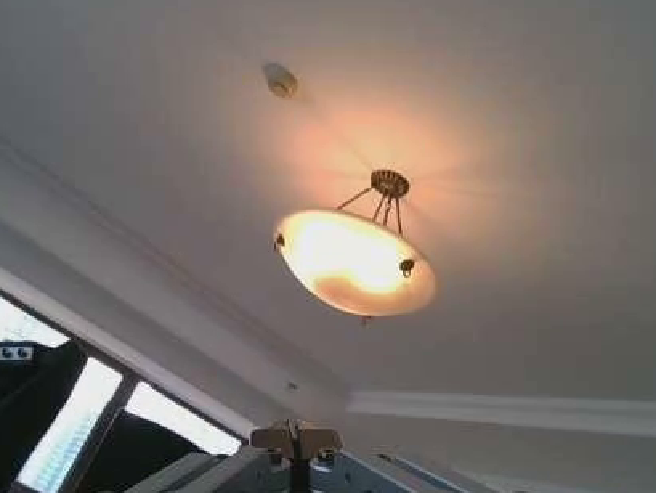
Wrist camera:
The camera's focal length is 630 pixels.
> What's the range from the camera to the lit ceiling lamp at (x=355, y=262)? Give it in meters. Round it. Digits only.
1.96
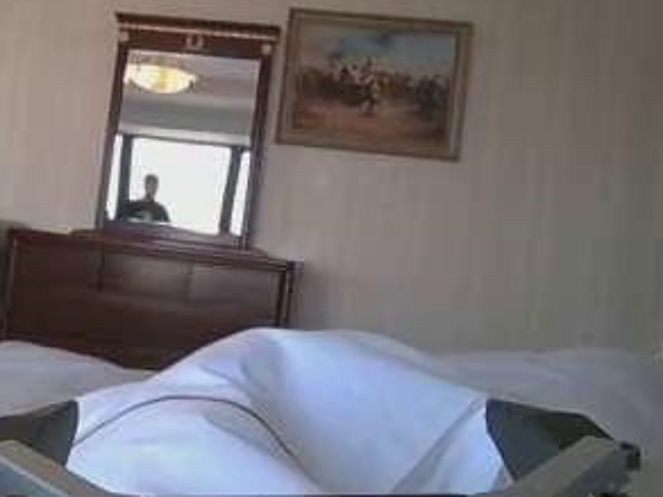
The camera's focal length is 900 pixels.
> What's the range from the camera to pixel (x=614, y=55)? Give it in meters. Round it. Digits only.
3.80
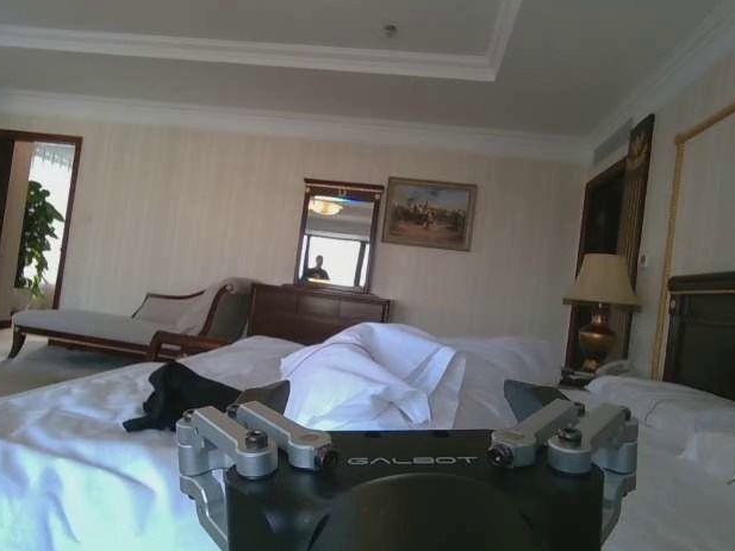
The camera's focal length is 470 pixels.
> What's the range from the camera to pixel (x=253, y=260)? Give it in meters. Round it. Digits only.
4.26
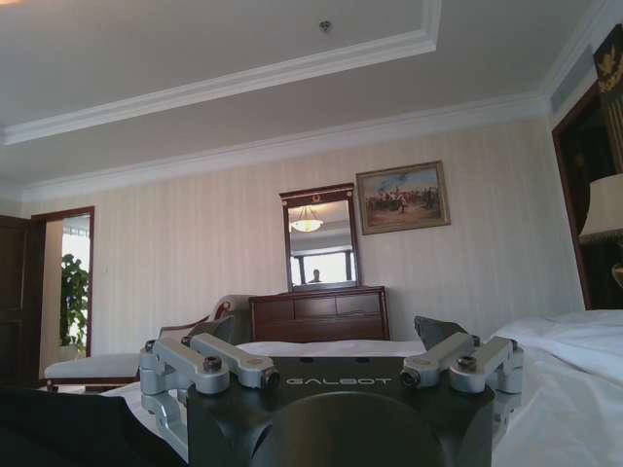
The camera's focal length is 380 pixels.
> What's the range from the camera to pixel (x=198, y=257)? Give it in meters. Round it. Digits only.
3.87
